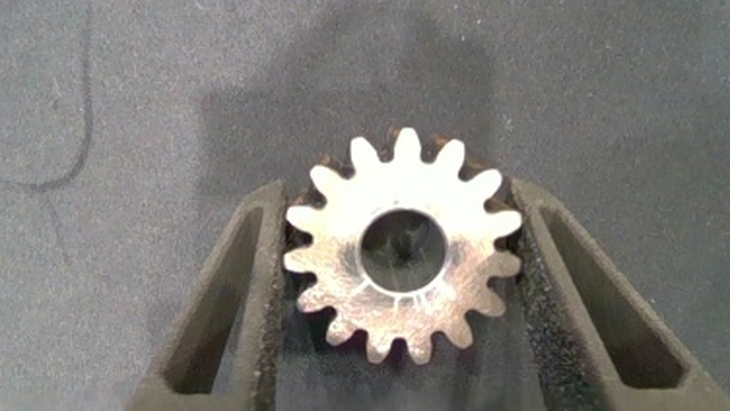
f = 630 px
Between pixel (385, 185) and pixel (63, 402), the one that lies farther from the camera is pixel (63, 402).
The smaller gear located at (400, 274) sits 0.124 metres from the camera.
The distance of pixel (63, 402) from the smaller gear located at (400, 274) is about 0.084 metres.
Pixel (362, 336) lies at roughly 0.138 metres from the camera.
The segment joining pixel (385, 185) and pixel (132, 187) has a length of 0.057 metres.
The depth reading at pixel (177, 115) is 0.130 metres.
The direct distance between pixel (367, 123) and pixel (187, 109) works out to 0.037 metres.
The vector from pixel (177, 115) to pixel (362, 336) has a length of 0.061 metres.
